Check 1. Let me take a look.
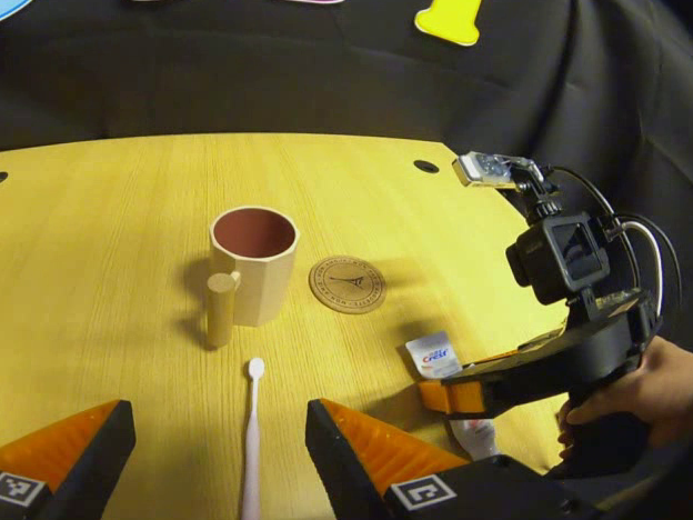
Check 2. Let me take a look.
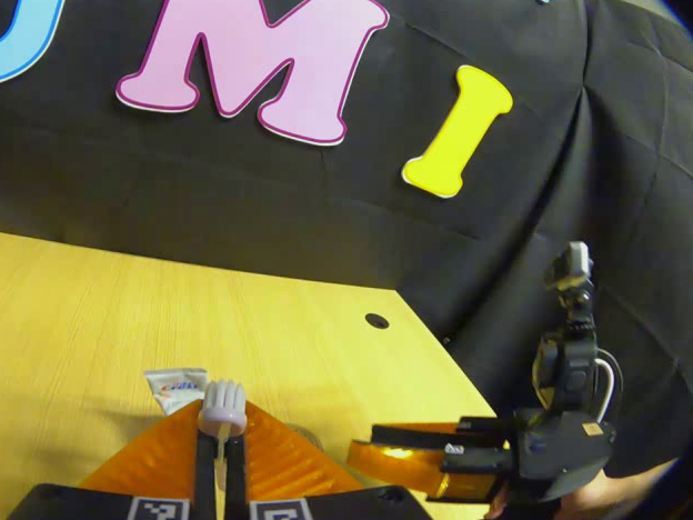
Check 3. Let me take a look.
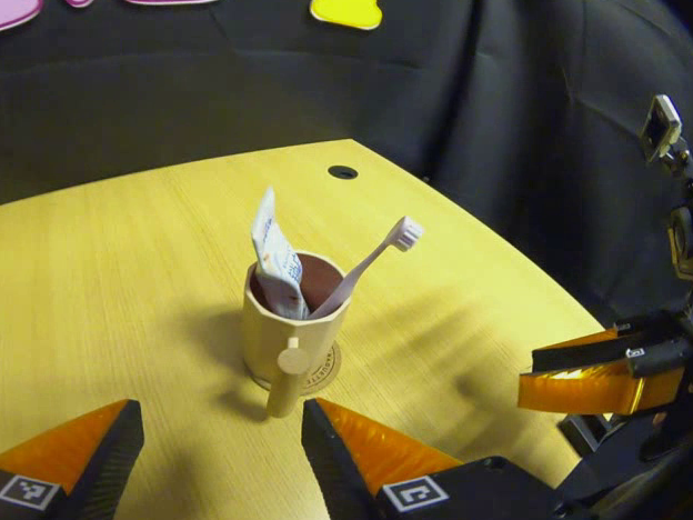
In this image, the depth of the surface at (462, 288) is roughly 0.443m.
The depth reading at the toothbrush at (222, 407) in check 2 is 0.112m.
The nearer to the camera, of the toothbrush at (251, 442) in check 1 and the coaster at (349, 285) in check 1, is the toothbrush.
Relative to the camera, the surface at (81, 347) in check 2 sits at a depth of 0.342m.
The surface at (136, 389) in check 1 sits 0.242m from the camera.
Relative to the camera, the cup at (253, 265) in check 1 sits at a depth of 0.272m.
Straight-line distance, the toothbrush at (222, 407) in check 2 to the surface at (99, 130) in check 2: 0.505m.
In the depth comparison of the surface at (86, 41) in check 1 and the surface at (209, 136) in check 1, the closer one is the surface at (86, 41) in check 1.
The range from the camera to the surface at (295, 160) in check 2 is 0.553m.
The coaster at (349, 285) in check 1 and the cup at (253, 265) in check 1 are 0.151m apart.
